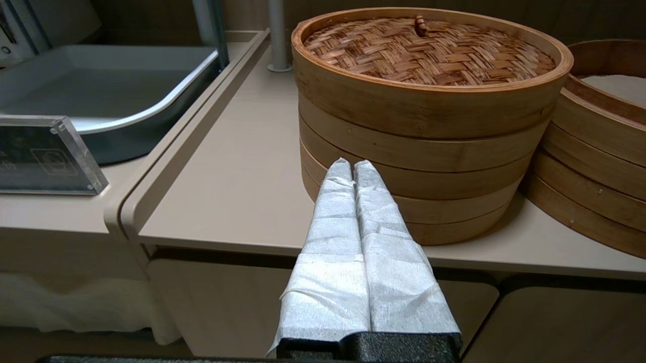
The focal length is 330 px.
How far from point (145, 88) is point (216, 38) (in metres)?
0.168

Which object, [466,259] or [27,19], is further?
[27,19]

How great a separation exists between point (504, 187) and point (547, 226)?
9.0cm

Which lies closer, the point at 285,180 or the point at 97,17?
the point at 285,180

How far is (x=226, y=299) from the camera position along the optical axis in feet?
1.356

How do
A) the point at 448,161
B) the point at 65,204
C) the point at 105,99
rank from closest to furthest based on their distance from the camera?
1. the point at 448,161
2. the point at 65,204
3. the point at 105,99

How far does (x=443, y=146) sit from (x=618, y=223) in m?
0.208

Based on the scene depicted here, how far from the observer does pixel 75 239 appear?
37.1 centimetres

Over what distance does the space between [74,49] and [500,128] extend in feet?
2.710

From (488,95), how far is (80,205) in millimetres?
447

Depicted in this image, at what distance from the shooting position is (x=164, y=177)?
15.38 inches

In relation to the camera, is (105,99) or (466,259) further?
(105,99)

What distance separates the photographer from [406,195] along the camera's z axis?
302 mm

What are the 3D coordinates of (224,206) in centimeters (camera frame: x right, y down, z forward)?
(-11.4, 2.5, 37.4)

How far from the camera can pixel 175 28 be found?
0.820 m

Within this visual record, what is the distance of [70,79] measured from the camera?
0.649 m

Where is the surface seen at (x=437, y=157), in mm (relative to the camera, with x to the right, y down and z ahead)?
(94, -24, 271)

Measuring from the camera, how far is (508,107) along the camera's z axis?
0.820 feet

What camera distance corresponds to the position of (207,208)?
14.70 inches

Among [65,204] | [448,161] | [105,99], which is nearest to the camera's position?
[448,161]

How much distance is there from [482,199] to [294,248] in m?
0.189

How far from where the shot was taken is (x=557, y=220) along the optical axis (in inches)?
13.99

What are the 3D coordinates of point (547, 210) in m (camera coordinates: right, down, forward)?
(0.249, 0.028, 0.362)
